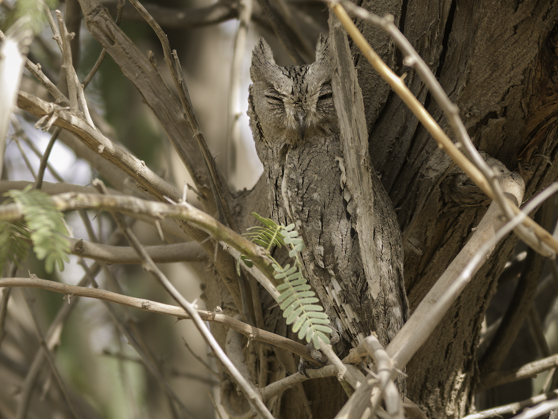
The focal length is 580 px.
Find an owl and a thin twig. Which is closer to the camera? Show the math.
Owl: at (323, 196), depth ~ 37.4 cm
Thin twig: at (539, 366), depth ~ 46.0 cm
Comparison: 37.4 < 46.0
Closer: owl
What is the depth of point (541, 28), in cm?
34.6
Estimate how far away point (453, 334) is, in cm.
40.8
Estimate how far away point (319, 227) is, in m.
0.367
